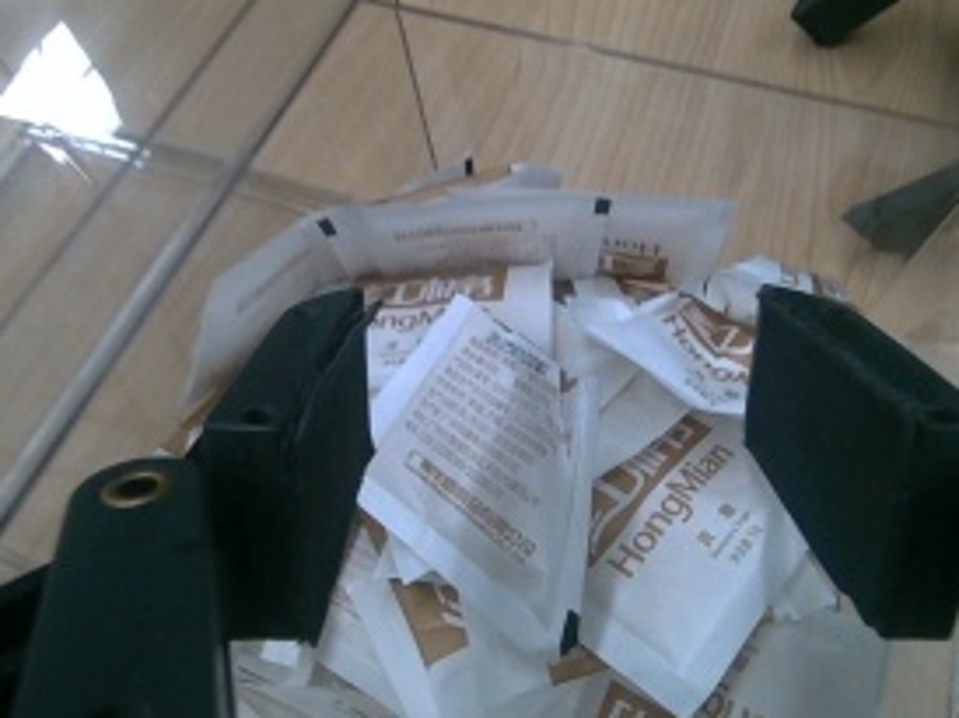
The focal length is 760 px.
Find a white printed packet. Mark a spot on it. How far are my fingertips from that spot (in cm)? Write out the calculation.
Where the fingertips would meet: at (544, 352), depth ≈ 11.4 cm
White printed packet: at (477, 481), depth ≈ 14.6 cm
Forward = object depth − fingertip depth = 14.6 − 11.4 = 3.2 cm
Right of the fingertips ≈ -1.0 cm
Down from the fingertips ≈ 2.7 cm
Straight-line distance = √(forward² + right² + down²) = √(3.2² + (-1.0)² + 2.7²) = 4.3 cm
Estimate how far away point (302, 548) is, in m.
0.074
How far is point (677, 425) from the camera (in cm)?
16.5
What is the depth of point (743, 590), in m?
0.138
